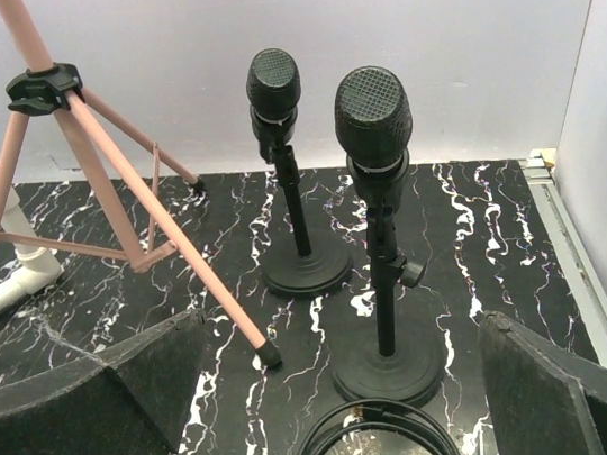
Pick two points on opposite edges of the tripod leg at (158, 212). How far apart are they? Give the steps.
True size ~ 30.5 cm
Endpoints: (67, 96), (276, 364)
Size in pixels = sqrt((276 - 67)**2 + (364 - 96)**2) = 340 px
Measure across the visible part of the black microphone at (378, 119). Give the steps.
True size ~ 4.2 cm
Endpoints: (335, 119), (411, 119)
Size in pixels = 411 - 335 = 76 px
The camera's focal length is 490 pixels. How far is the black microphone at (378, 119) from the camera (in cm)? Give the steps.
Distance from the camera = focal length * true size / size in pixels = 490 * 4.2 / 76 = 27.1 cm
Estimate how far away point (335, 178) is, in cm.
74.6
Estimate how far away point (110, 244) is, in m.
0.66
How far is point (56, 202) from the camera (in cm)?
74.2
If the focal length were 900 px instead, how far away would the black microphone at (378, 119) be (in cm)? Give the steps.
Distance from the camera = focal length * true size / size in pixels = 900 * 4.2 / 76 = 49.7 cm
